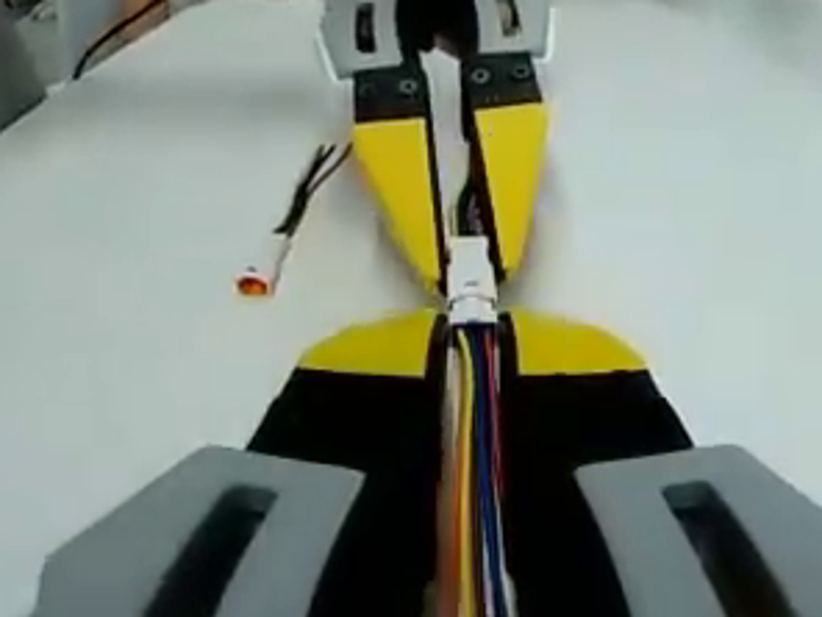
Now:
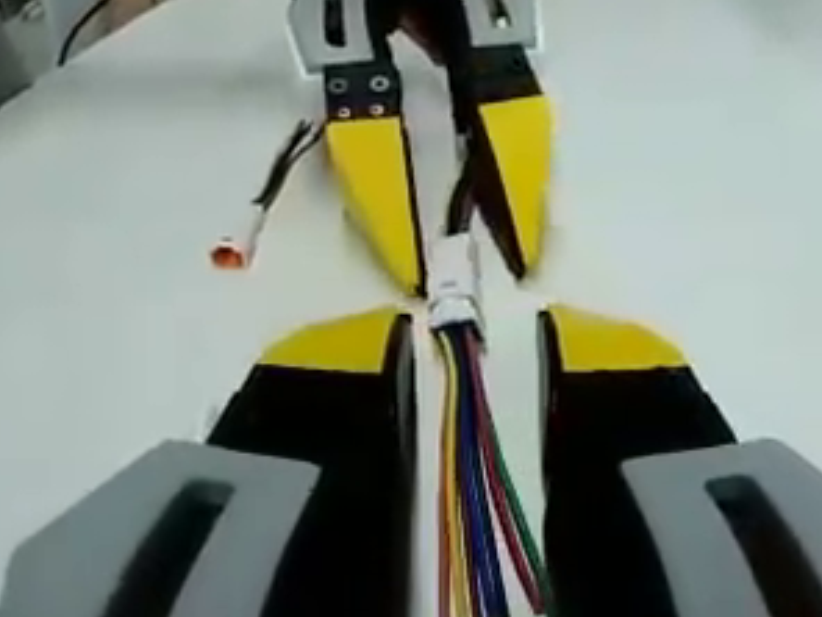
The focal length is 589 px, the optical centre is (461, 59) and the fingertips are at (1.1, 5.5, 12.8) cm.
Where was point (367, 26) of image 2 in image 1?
[398, 35]
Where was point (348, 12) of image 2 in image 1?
[379, 21]
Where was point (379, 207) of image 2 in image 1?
[403, 208]
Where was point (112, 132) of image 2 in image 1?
[134, 146]
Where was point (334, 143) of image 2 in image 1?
[361, 147]
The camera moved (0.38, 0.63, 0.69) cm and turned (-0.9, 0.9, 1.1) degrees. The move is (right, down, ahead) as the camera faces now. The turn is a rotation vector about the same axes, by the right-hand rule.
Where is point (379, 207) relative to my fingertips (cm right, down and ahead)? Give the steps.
Match in image 1: (403, 208)
Lens distortion: small
Without the rotation = (403, 208) rotated by (0.9, -0.9, -1.1) degrees = (397, 200)
Shift in x = 397 - 379 = 18 px
Pixels from centre = 397 - 461 = -64 px
Depth = (focal length · move right - pixels from centre · move ahead) / shift = (589 · 0.38 - (-64) · 0.69) / 18 = (223.82 - (-44.16)) / 18 = 267.98 / 18 = 14.9 cm
Right of the camera = (x - centre x) · depth / focal length = (379 - 461) · 14.9 / 589 = -2.1 cm
Down from the camera = (y - centre y) · depth / focal length = (207 - 59) · 14.9 / 589 = 3.7 cm
Offset = (right, down, depth) - fingertips = (-2.1, 3.7, 14.9) - (1.1, 5.5, 12.8) = (-3.2, -1.8, 2.1) cm
Between the fingers? no
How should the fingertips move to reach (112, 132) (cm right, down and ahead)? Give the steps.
Match in image 1: (134, 146)
Lens distortion: too large to triangulate
Depth by eye ≈ 23.9 cm
Right of the camera ≈ -16.3 cm
Down from the camera ≈ 3.4 cm
Offset = (right, down, depth) - fingertips = (-16.3, 3.4, 23.9) - (1.1, 5.5, 12.8) = (-17.4, -2.1, 11.1) cm
Between the fingers? no
